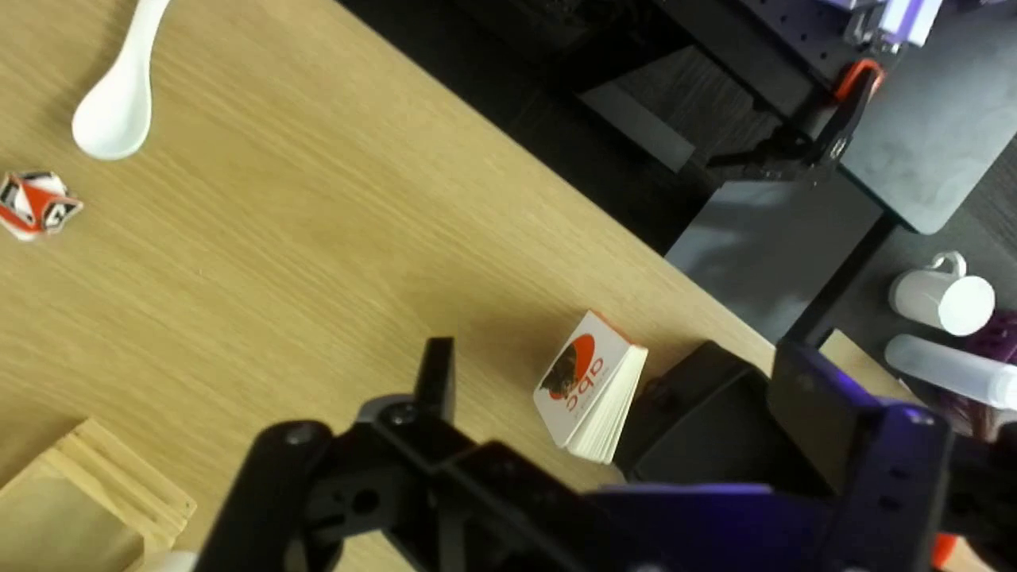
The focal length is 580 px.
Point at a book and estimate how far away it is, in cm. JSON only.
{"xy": [584, 394], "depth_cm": 42.1}
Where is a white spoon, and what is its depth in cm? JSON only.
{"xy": [111, 124], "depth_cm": 41.3}
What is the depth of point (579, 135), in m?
1.29
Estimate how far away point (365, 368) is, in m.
0.48
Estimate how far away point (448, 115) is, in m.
0.45
